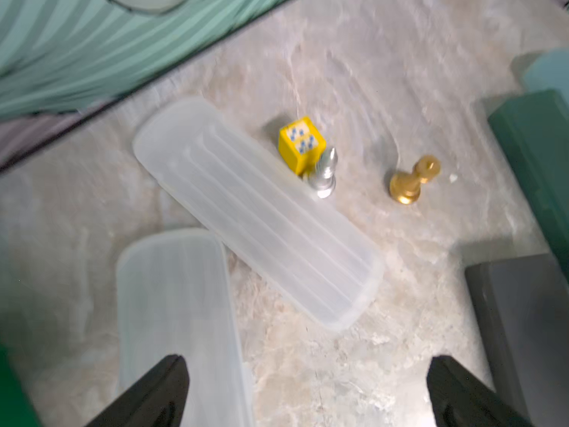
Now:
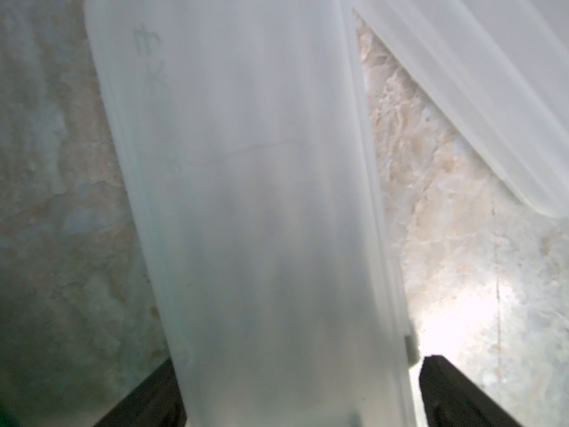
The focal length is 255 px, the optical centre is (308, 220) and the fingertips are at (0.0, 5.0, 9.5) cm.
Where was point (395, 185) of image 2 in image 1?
[256, 320]
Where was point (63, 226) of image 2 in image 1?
[80, 360]
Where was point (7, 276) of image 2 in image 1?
[41, 395]
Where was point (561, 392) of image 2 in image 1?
out of view
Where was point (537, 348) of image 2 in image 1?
[344, 406]
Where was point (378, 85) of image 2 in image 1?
[245, 276]
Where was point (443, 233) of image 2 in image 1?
[282, 343]
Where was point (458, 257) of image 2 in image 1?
[292, 355]
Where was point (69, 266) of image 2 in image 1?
[78, 383]
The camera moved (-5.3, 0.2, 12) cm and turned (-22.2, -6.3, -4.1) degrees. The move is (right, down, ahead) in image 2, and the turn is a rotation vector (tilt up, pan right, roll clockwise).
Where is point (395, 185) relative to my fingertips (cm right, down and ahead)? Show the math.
Same point in image 1: (256, 320)
Lens distortion: small
With the camera's turn undone = (256, 320) rotated by (22.2, 6.3, 4.1) degrees = (284, 213)
Parallax in x = 284 - 395 = -111 px
Pixels from centre = 284 - 308 = -24 px
Depth = (focal length * move right - pixels from centre * move ahead) / parallax = (255 * (-5.3) - (-24) * 12) / (-111) = (-1351.5 - (-288)) / (-111) = -1063.5 / (-111) = 9.6 cm
Right of the camera = (x - centre x) * depth / focal length = (395 - 308) * 9.6 / 255 = 3.3 cm
Down from the camera = (y - centre y) * depth / focal length = (185 - 220) * 9.6 / 255 = -1.3 cm
Offset = (right, down, depth) - fingertips = (3.3, -1.3, 9.6) - (0.0, 5.0, 9.5) = (3.3, -6.3, 0.1) cm
Is that point where the fingertips would close? no
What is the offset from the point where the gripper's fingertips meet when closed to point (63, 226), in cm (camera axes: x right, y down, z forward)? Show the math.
Same point in image 1: (80, 360)
Lens distortion: small
With the camera's turn undone = (80, 360) rotated by (22.2, 6.3, 4.1) degrees = (141, 231)
Parallax in x = 141 - 63 = 78 px
Pixels from centre = 141 - 308 = -167 px
Depth = (focal length * move right - pixels from centre * move ahead) / parallax = (255 * (-5.3) - (-167) * 12) / 78 = (-1351.5 - (-2004)) / 78 = 652.5 / 78 = 8.4 cm
Right of the camera = (x - centre x) * depth / focal length = (63 - 308) * 8.4 / 255 = -8.1 cm
Down from the camera = (y - centre y) * depth / focal length = (226 - 220) * 8.4 / 255 = 0.2 cm
Offset = (right, down, depth) - fingertips = (-8.1, 0.2, 8.4) - (0.0, 5.0, 9.5) = (-8.1, -4.8, -1.1) cm
Is that point where the fingertips would close? no
